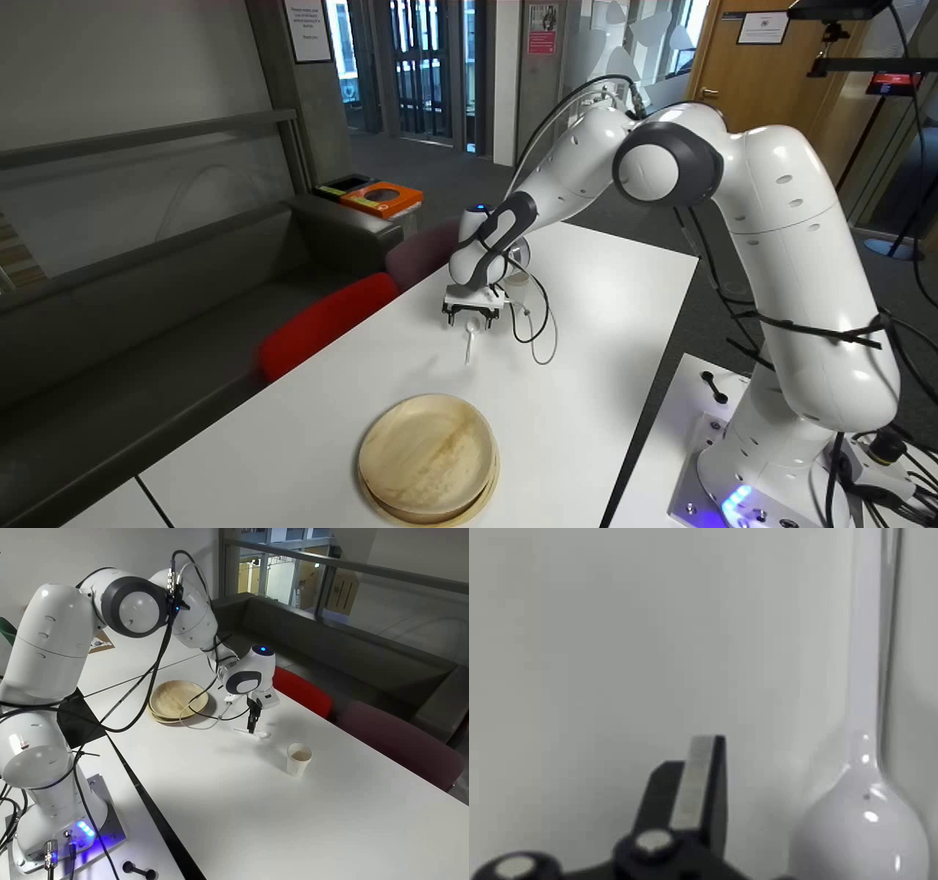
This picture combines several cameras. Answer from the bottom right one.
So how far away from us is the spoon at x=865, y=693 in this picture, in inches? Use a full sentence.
The spoon at x=865, y=693 appears at a camera distance of 7.9 inches.

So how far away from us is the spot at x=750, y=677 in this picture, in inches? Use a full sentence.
The spot at x=750, y=677 appears at a camera distance of 7.9 inches.

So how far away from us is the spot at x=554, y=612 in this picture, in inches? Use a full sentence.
The spot at x=554, y=612 appears at a camera distance of 7.7 inches.

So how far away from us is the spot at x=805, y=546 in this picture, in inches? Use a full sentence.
The spot at x=805, y=546 appears at a camera distance of 7.4 inches.

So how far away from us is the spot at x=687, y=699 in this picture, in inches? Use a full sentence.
The spot at x=687, y=699 appears at a camera distance of 8.0 inches.

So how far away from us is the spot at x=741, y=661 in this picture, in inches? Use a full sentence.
The spot at x=741, y=661 appears at a camera distance of 7.8 inches.

